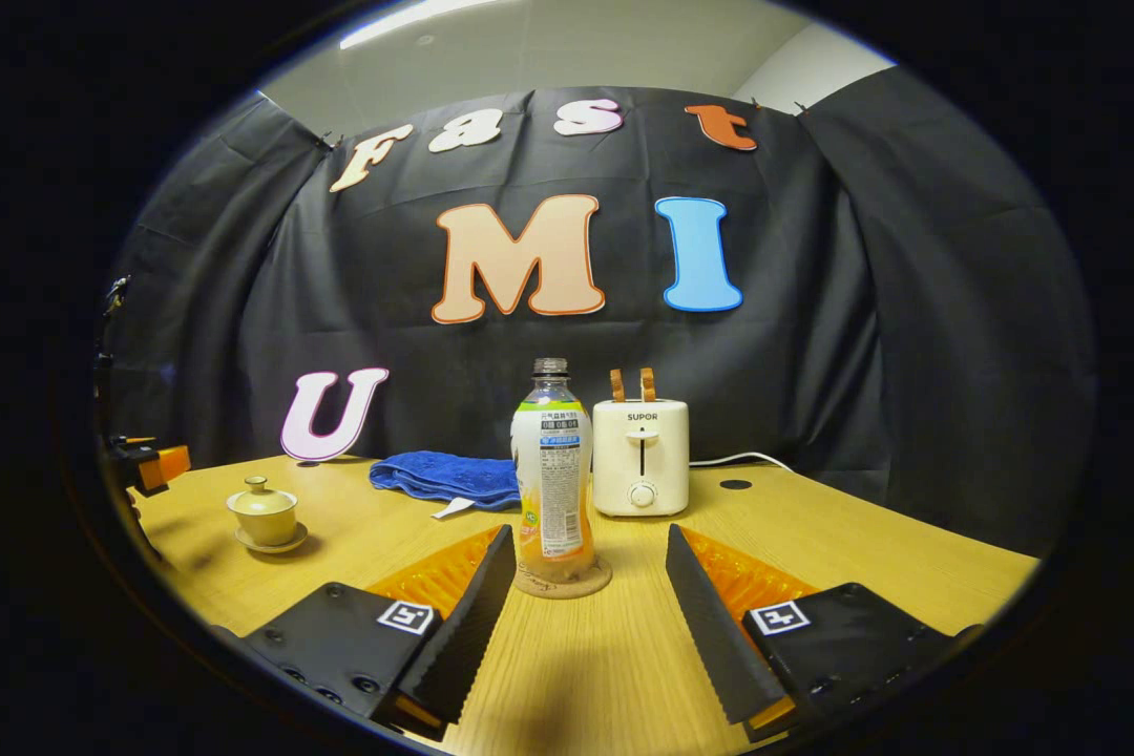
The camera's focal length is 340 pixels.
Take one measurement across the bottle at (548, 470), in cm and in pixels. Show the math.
Physical size: about 5.9 cm
Edge pixels: (517, 471), (590, 469)
Apparent size = sqrt((590 - 517)^2 + (471 - 469)^2) = 73 px
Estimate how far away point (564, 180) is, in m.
0.739
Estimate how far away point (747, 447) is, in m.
0.692
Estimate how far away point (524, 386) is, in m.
0.750
